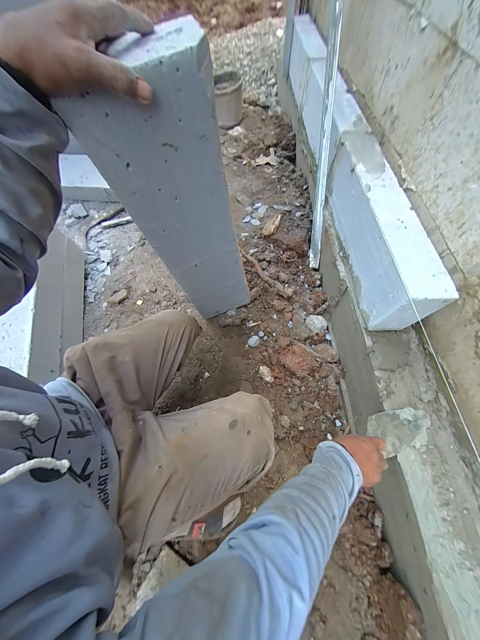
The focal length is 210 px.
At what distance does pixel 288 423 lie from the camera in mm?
655

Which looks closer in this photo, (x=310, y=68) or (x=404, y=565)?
(x=404, y=565)

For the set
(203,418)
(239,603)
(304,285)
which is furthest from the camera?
(304,285)

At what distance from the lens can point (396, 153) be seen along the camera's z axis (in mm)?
631

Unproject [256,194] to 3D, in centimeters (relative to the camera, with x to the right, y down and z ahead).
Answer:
(8.4, -62.7, 106.7)

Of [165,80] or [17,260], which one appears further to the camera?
[17,260]

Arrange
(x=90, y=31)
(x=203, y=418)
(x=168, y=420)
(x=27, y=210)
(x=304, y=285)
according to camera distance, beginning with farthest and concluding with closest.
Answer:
1. (x=304, y=285)
2. (x=168, y=420)
3. (x=203, y=418)
4. (x=27, y=210)
5. (x=90, y=31)

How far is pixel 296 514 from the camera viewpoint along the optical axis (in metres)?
0.273

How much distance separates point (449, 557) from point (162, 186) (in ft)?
2.797

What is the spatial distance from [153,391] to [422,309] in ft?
2.049

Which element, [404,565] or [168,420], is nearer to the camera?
[168,420]

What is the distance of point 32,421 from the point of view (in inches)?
7.46

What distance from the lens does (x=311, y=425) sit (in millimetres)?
675

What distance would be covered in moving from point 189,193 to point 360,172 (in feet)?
1.805

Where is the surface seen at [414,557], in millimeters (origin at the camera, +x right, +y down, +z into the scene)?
(367, 500, 450)

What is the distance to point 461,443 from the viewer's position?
48.3 centimetres

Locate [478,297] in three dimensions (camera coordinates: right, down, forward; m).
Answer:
(0.476, -0.045, 0.427)

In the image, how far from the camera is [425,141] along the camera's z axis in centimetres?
53.3

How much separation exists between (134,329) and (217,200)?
13.09 inches

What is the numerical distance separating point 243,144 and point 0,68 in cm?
143.4

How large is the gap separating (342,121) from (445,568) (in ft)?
3.880

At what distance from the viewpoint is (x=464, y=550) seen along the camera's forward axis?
0.417 m

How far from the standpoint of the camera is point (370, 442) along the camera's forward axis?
1.356 feet
